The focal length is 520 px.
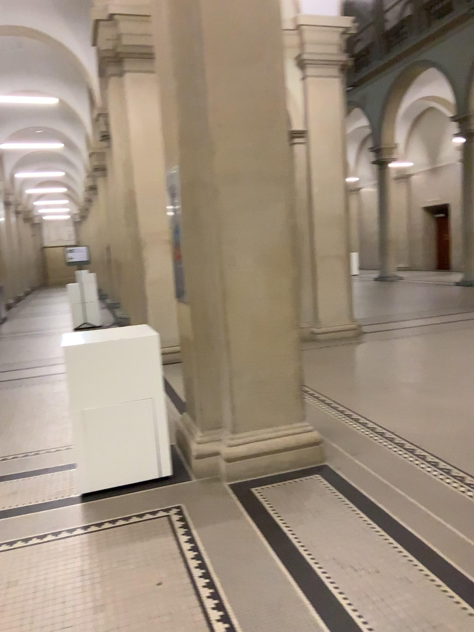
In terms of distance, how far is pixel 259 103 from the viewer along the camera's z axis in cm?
336

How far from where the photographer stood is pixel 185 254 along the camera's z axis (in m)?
3.55

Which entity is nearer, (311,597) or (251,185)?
(311,597)

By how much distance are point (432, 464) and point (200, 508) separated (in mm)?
1552

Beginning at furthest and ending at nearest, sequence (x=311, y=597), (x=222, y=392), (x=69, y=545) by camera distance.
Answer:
(x=222, y=392) → (x=69, y=545) → (x=311, y=597)

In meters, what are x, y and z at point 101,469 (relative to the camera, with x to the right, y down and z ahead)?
(-0.89, 1.00, 3.40)

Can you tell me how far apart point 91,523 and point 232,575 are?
0.99m

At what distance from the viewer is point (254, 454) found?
3541 mm

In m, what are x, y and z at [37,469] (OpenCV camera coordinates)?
(-1.47, 1.13, 3.83)

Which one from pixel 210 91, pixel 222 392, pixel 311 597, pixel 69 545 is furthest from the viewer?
pixel 222 392

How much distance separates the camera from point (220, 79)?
10.7 feet

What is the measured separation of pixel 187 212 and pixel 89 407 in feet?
4.63

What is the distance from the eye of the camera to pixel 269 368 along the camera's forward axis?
11.7ft

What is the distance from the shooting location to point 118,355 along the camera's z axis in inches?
133

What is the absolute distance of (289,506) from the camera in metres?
3.06

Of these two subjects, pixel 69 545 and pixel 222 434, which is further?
pixel 222 434

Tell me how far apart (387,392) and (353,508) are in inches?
84.4

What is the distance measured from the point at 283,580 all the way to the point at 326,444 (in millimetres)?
1622

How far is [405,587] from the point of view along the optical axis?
7.46ft

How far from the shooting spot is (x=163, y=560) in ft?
8.53

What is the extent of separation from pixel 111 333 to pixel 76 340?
0.24 m

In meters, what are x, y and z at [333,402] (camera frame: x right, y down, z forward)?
(0.88, 0.81, 4.83)

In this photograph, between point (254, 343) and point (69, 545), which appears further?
point (254, 343)
